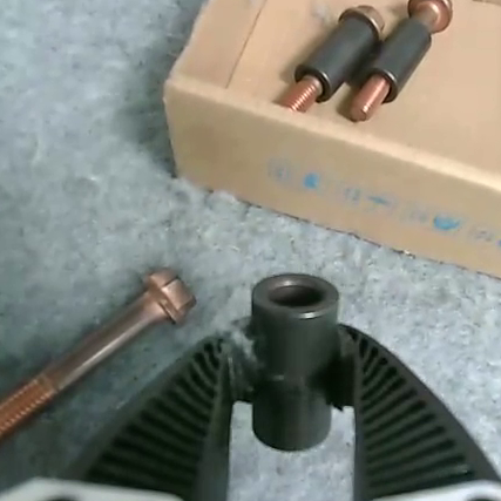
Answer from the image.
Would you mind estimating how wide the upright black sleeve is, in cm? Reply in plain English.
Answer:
I'd put it at 1.8 centimeters.
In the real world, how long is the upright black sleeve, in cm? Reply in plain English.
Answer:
About 3.9 centimeters, I think.
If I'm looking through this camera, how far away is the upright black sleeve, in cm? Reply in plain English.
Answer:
10.9 centimeters.
